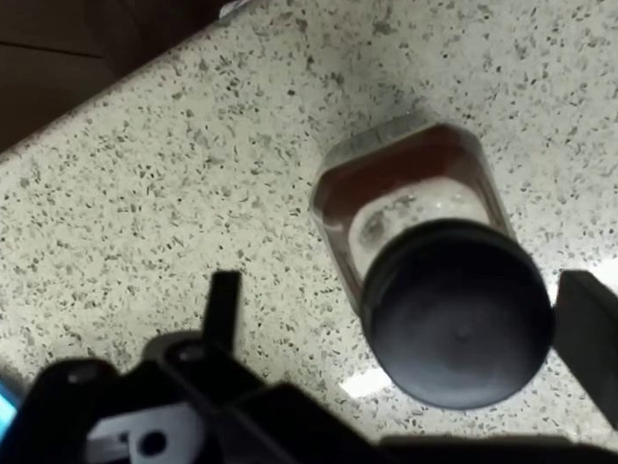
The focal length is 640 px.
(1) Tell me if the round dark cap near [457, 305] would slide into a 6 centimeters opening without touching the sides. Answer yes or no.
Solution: Yes.
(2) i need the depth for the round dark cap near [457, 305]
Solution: 13.4 centimeters.
